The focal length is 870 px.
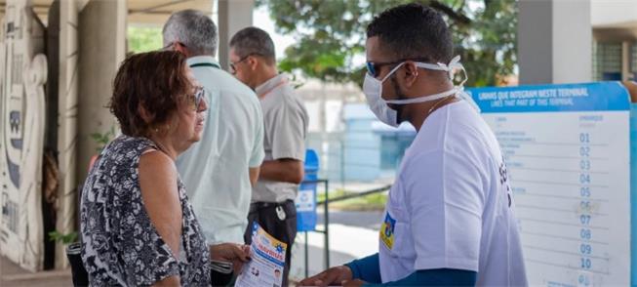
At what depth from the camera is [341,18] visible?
545 inches

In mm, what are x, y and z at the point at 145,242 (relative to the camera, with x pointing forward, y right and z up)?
(2070, -411, -236)

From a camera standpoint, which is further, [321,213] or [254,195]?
[321,213]

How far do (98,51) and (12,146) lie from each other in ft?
3.67

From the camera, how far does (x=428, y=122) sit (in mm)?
1921

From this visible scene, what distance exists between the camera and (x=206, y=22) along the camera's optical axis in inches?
134

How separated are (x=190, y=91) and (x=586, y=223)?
1611 mm

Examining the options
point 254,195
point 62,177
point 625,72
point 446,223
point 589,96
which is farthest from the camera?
point 625,72

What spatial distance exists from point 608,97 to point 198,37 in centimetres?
153

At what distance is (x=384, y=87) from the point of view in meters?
2.08

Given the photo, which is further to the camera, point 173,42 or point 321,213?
point 321,213

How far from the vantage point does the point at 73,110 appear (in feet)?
24.6

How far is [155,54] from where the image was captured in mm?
2273

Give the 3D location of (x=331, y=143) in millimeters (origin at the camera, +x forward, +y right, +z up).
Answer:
(16953, 247, 10)

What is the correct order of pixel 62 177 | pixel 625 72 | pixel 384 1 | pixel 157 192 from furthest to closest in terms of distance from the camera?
pixel 625 72
pixel 384 1
pixel 62 177
pixel 157 192

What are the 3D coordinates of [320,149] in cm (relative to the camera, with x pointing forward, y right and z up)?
(1733, 4, -13)

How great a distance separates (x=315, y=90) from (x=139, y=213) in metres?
27.6

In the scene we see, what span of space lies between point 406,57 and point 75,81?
595cm

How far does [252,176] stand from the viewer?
3.63 m

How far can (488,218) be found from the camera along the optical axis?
1895 mm

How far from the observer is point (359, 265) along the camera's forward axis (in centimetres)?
229

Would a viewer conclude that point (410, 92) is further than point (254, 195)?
No

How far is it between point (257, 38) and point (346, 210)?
1241cm
